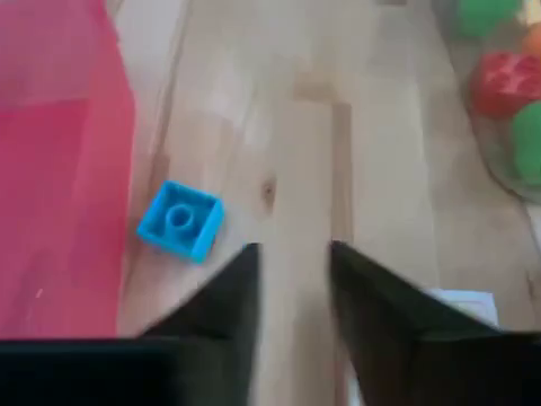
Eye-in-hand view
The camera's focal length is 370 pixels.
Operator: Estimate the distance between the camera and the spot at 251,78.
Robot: 24.8 cm
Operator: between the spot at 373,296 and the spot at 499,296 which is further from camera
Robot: The spot at 499,296
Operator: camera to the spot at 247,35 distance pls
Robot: 26.6 cm
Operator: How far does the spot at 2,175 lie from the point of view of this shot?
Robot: 22.1 cm
